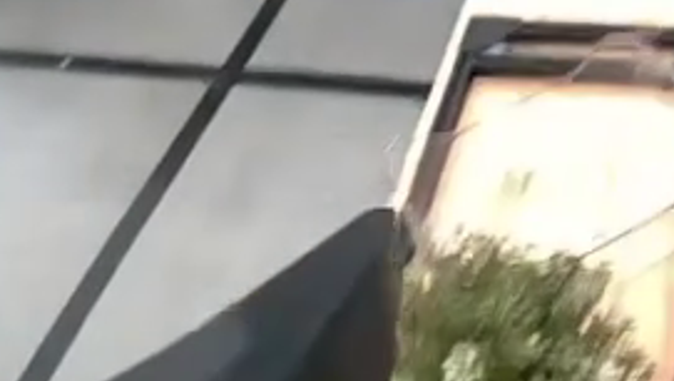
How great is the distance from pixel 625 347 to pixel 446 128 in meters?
0.370

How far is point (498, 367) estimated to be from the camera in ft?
1.393

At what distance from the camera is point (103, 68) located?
8.207 ft

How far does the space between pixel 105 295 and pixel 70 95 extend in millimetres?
758

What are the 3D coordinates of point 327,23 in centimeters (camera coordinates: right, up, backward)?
(-2.5, 48.8, -236.8)

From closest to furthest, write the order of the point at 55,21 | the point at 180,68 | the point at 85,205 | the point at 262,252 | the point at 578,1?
the point at 578,1 → the point at 262,252 → the point at 85,205 → the point at 180,68 → the point at 55,21

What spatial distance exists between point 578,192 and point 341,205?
1215 millimetres

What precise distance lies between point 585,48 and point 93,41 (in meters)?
2.066

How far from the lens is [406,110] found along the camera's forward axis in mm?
2054

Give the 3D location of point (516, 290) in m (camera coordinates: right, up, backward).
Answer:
(0.100, -0.055, -0.444)

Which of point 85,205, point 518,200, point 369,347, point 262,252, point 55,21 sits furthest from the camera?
point 55,21

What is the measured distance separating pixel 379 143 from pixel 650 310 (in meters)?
1.404

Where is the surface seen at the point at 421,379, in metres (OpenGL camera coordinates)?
(0.045, -0.097, -0.423)

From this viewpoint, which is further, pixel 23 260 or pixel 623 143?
pixel 23 260

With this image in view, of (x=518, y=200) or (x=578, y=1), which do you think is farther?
(x=578, y=1)

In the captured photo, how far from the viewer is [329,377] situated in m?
0.076

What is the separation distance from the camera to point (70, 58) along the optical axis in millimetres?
2569

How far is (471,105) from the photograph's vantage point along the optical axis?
2.667 feet

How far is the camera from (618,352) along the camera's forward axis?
45.1cm

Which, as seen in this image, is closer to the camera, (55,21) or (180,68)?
(180,68)

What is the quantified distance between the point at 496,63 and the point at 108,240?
1421 mm

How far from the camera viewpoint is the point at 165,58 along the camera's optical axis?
2.451 metres

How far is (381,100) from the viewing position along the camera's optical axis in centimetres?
210.5
